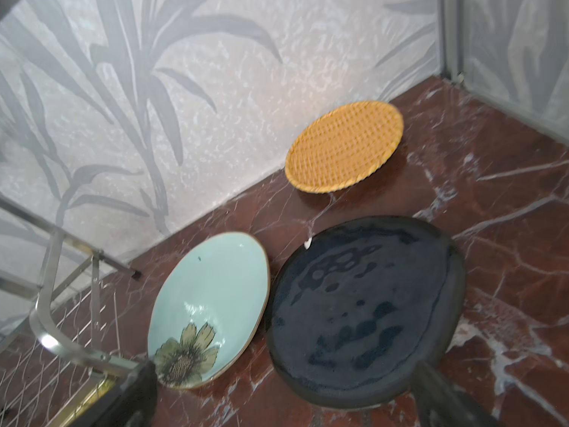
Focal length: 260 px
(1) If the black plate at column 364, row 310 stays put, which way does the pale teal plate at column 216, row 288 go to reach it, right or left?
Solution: right
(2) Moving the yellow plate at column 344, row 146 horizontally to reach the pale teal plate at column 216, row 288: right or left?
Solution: left
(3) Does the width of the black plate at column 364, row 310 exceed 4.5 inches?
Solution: Yep
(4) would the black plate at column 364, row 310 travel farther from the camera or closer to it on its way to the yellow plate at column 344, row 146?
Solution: farther
